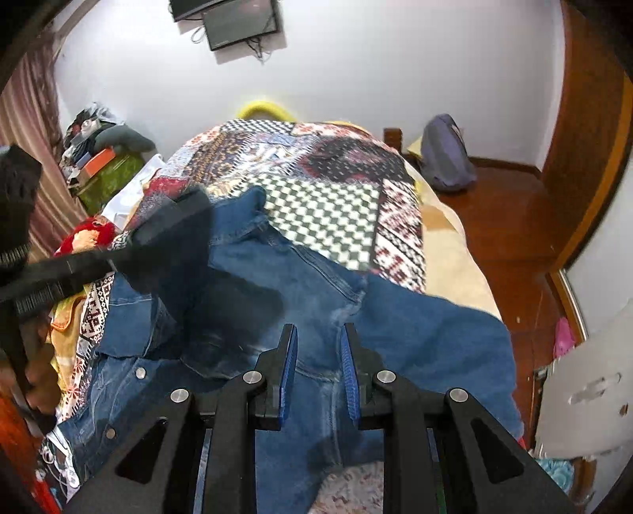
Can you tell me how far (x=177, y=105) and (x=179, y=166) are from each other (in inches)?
41.32

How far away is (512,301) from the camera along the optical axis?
0.80m

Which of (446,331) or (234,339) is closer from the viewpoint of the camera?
(446,331)

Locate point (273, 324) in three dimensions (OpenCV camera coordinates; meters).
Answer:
(-0.055, 0.069, 0.282)

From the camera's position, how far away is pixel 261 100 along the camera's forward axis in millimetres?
1205

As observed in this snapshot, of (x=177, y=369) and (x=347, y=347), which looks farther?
(x=177, y=369)

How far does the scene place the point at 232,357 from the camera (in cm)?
25.7

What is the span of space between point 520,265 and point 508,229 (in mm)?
247

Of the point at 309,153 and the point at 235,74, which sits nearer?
the point at 309,153

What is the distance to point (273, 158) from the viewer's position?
587 millimetres

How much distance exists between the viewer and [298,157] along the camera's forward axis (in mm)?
508

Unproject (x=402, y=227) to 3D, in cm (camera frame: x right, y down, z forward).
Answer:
(12.5, -5.8, 34.7)

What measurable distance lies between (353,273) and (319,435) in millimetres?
199

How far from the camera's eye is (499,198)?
1.19m

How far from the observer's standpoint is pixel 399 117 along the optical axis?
4.127 feet

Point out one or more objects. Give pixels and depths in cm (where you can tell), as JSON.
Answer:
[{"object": "reddish wooden floor", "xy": [502, 221], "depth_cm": 107.2}, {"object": "black flat screen", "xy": [241, 23]}, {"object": "grey-purple fabric backpack", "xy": [447, 157], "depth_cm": 115.8}, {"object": "multicoloured patchwork bedcover", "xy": [328, 205], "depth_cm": 41.1}]

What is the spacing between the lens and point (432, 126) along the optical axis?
1.17 metres

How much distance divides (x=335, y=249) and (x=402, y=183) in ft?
0.70
